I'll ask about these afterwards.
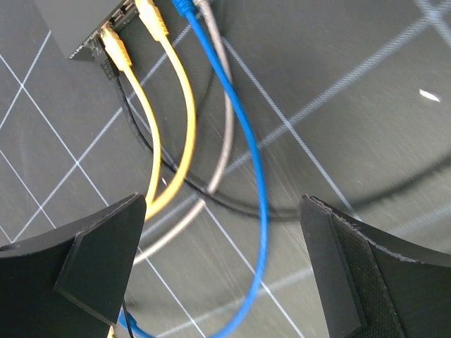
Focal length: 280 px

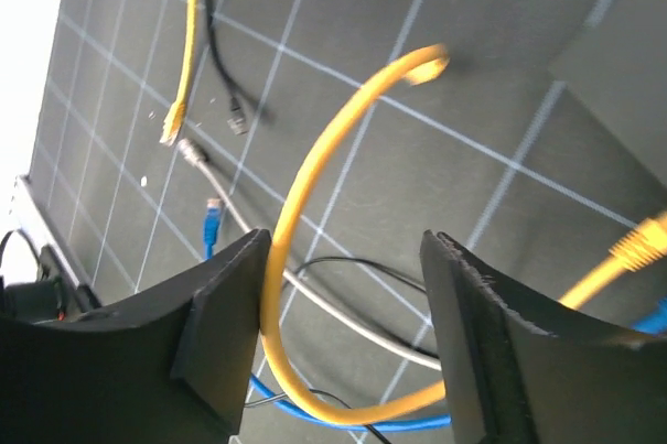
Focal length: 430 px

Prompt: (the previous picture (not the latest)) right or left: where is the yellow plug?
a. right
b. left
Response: b

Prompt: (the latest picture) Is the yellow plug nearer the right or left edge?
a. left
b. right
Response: b

